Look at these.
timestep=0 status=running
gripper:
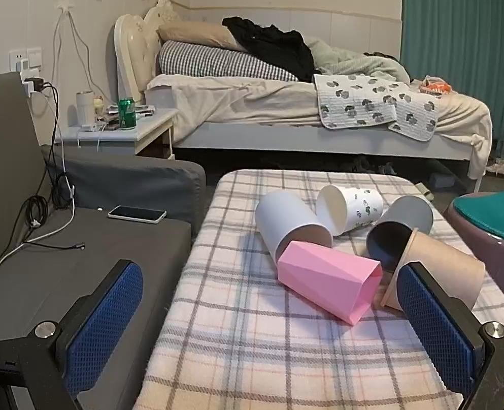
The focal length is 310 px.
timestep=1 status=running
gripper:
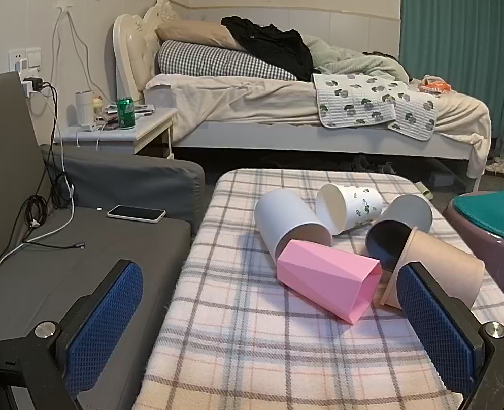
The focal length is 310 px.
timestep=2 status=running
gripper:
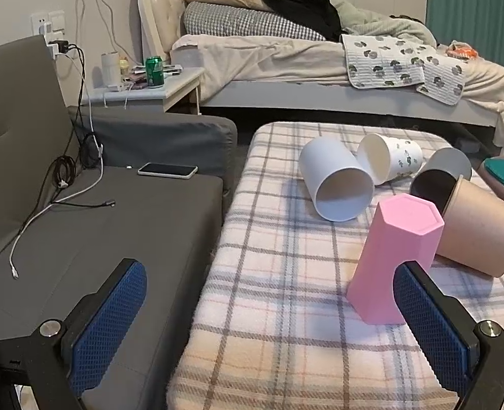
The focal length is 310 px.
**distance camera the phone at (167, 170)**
85.8 cm

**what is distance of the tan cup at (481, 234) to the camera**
23.3 cm

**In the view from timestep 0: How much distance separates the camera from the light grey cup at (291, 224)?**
33.6 cm

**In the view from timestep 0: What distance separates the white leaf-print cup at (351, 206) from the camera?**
40.2 cm

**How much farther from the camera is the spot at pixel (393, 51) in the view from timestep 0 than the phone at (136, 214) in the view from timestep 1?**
174.6 cm

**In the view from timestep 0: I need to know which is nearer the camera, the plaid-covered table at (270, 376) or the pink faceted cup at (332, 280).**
the plaid-covered table

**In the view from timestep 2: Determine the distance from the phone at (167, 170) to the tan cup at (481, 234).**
78.0 cm

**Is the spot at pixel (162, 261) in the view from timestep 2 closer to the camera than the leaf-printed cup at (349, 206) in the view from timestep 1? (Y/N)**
N

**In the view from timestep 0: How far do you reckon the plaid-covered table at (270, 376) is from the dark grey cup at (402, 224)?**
21.8 cm

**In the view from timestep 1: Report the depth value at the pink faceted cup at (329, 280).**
28.1 cm

